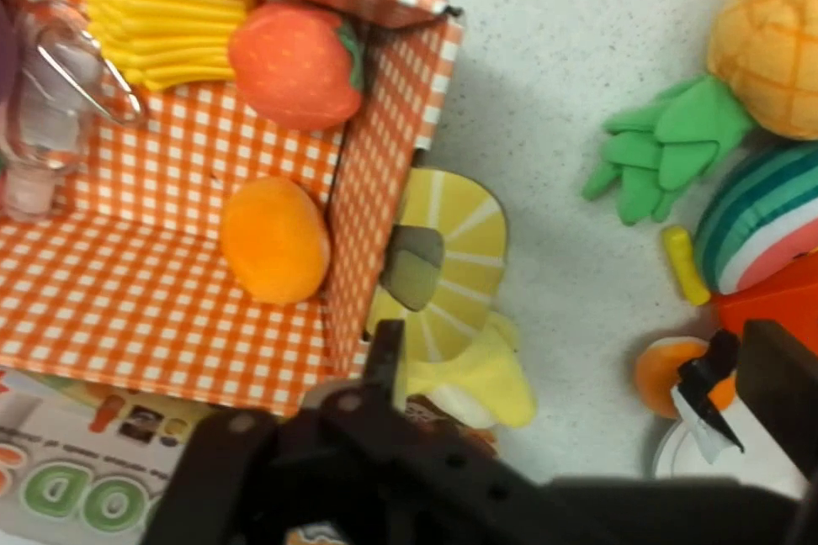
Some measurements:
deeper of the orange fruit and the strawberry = orange fruit
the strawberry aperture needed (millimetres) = 47
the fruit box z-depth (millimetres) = 236
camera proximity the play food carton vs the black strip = play food carton
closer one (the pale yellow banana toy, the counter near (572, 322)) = pale yellow banana toy
